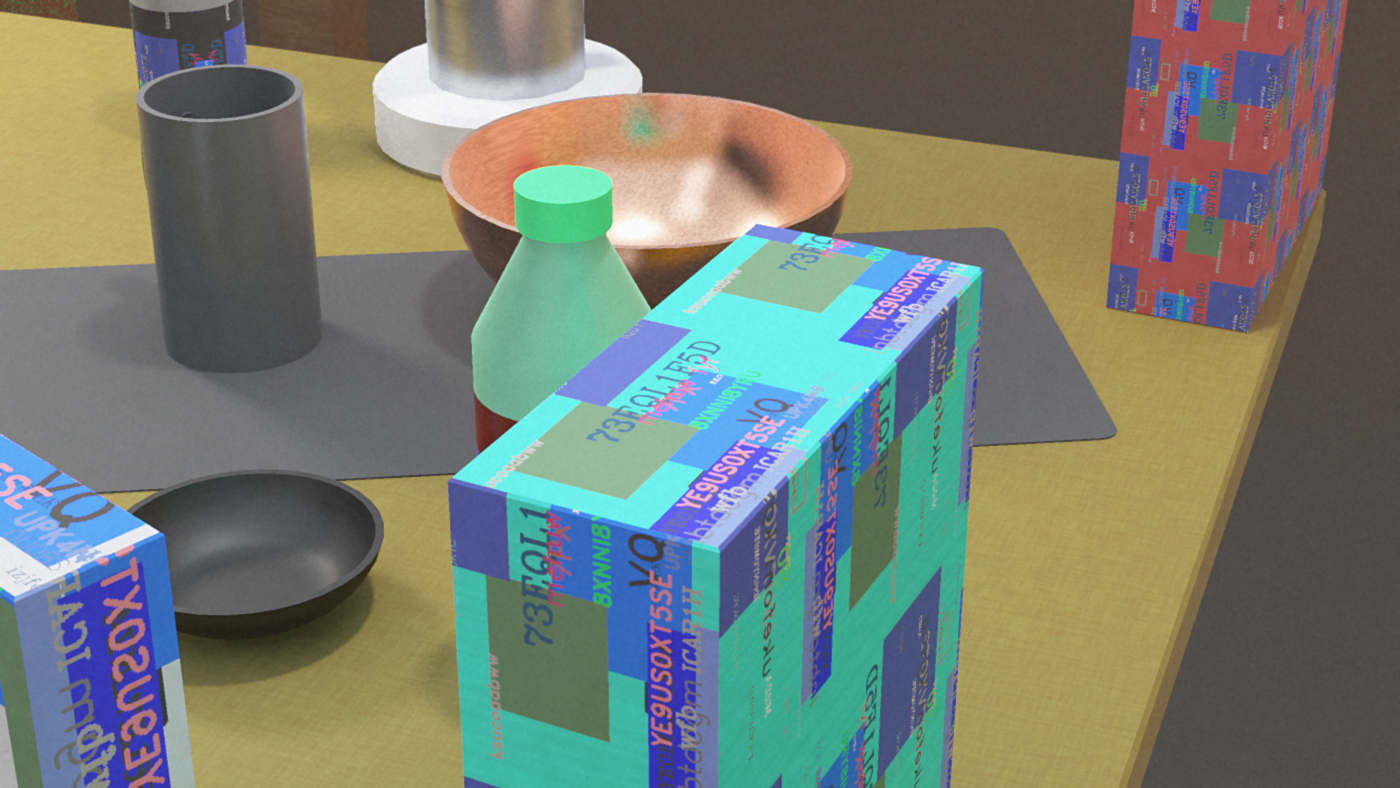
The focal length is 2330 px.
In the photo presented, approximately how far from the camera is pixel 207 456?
0.901 meters

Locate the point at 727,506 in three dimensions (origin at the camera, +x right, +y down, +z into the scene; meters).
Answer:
(0.006, 0.024, 0.491)

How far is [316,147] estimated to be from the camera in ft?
3.900

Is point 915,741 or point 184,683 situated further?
point 184,683

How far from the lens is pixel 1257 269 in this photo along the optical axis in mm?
992

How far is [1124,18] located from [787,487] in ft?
10.807

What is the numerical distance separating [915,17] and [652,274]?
2.832 meters

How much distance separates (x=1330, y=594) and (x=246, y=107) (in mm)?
1473

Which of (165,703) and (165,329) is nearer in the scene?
(165,703)

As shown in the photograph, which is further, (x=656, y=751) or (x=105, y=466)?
(x=105, y=466)

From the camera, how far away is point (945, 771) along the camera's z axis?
668 millimetres

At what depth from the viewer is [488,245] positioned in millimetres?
944

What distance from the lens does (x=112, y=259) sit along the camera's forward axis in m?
1.066

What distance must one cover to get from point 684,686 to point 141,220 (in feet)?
2.228

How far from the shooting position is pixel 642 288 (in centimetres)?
92.4

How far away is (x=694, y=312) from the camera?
57.5cm

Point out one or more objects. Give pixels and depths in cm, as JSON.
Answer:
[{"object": "bowl", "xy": [261, 549], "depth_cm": 83.3}]

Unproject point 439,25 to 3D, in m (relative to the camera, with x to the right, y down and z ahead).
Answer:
(-0.128, -0.182, 1.147)
